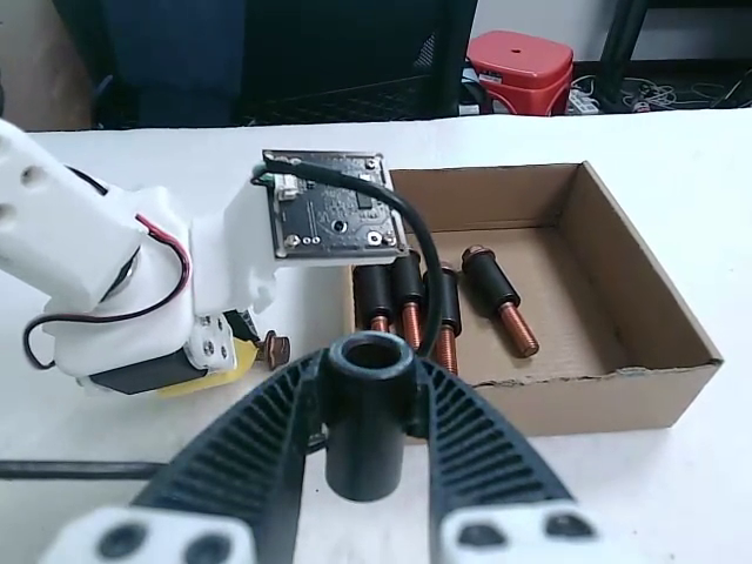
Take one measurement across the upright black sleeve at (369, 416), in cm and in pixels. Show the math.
True size ≈ 2.0 cm
Endpoints: (324, 413), (410, 420)
Apparent size = √((410 − 324)² + (420 − 413)²) = 86 px
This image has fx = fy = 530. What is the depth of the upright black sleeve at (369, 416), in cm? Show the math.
Distance from the camera = focal length × true size / apparent size = 530 × 2.0 / 86 = 12.3 cm
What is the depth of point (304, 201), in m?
0.16
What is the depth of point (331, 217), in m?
0.16
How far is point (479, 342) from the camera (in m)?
0.28
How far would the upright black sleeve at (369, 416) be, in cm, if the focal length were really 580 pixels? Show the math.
Distance from the camera = focal length × true size / apparent size = 580 × 2.0 / 86 = 13.5 cm
